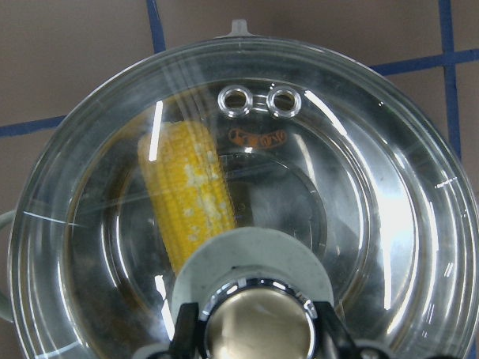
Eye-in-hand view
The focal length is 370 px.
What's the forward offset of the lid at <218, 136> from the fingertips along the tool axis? Estimated 0.075m.
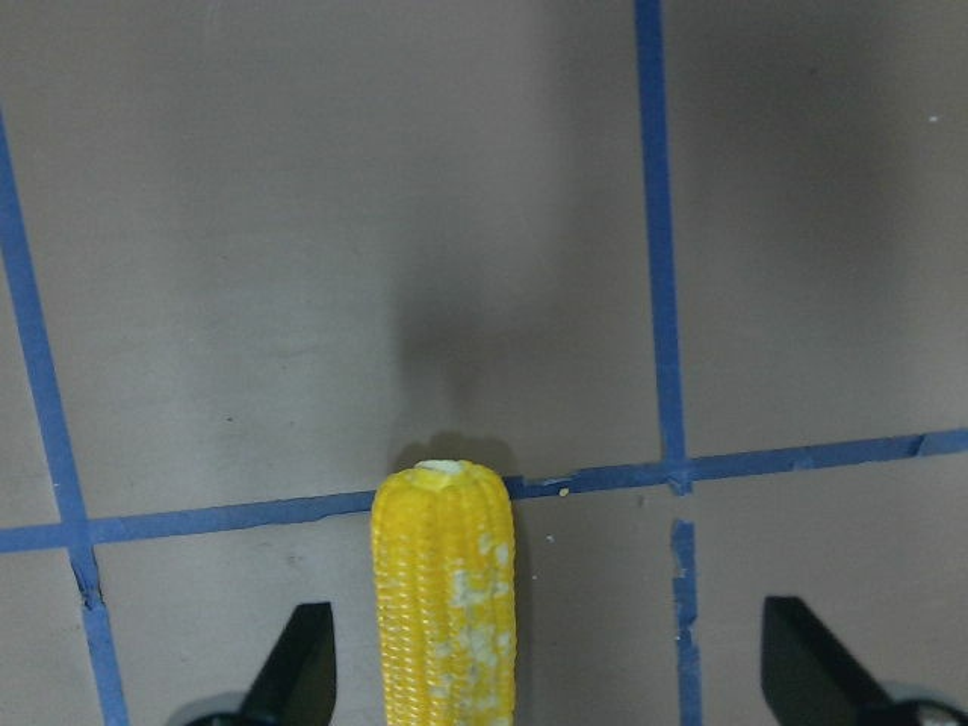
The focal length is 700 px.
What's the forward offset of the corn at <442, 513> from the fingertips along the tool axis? Estimated 0.078m.
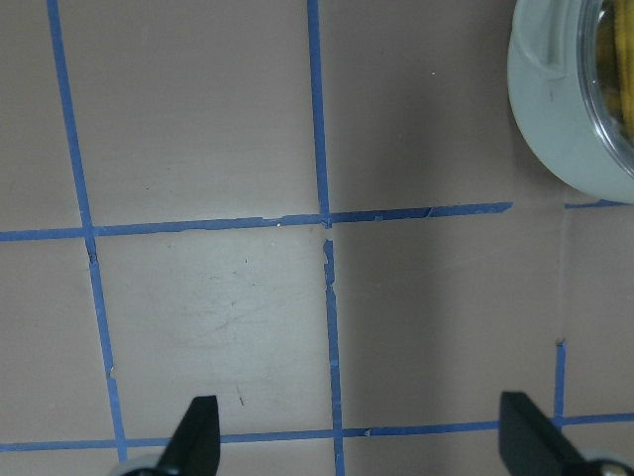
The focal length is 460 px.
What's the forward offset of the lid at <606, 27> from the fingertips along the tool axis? Estimated 0.227m.
